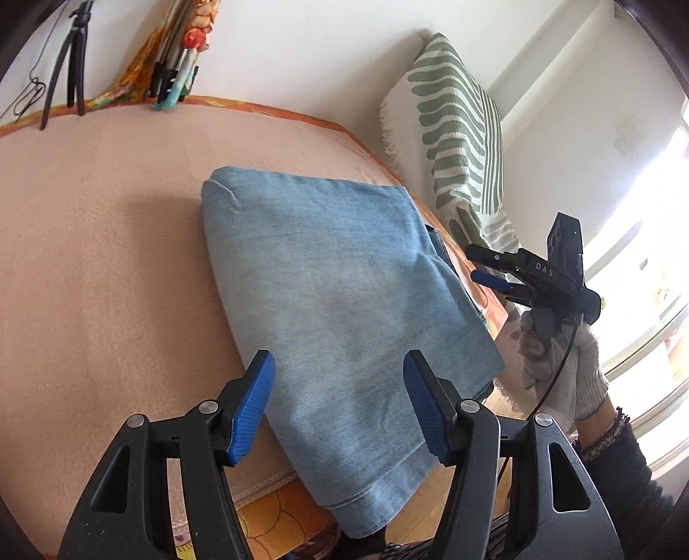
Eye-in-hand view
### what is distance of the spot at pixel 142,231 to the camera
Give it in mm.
170 millimetres

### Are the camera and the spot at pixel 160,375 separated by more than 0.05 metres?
yes

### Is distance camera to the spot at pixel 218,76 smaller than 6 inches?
no

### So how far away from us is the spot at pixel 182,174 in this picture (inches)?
9.1 inches

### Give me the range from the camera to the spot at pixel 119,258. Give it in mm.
147 millimetres

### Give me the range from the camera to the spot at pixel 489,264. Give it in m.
0.244 metres

